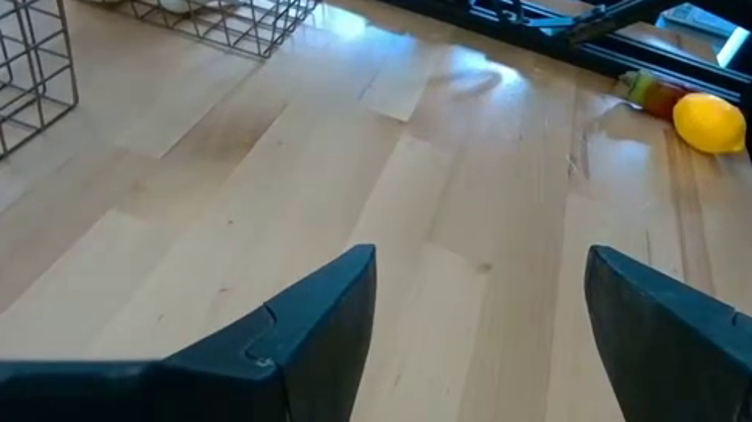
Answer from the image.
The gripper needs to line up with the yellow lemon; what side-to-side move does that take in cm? 24.7cm to the right
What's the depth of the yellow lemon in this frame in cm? 46.1cm
